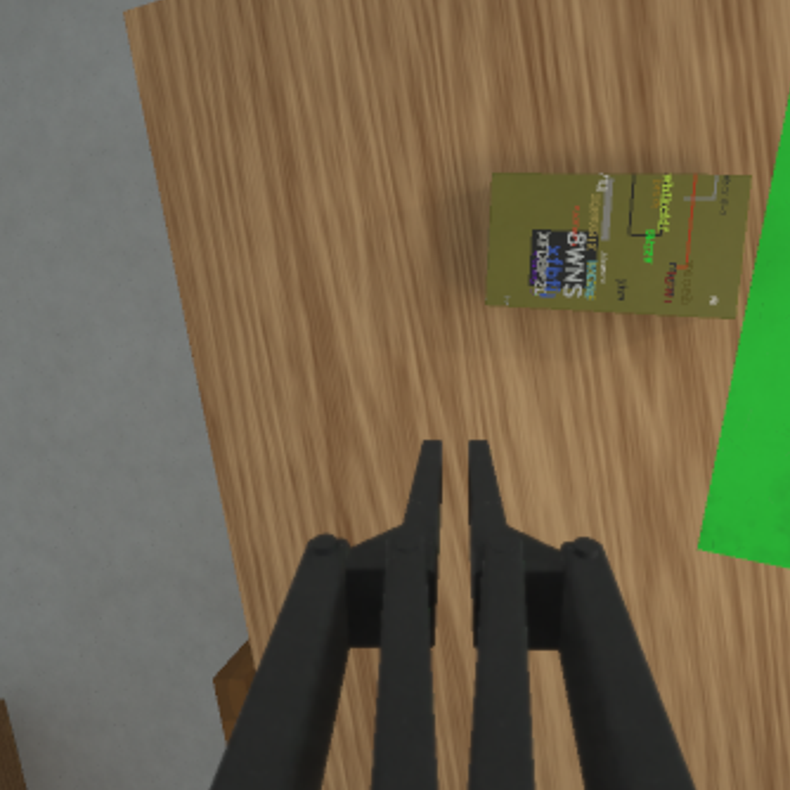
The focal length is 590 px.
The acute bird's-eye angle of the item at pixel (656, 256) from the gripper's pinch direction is 2 degrees.
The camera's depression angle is 68 degrees.
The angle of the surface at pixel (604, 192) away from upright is 90 degrees.
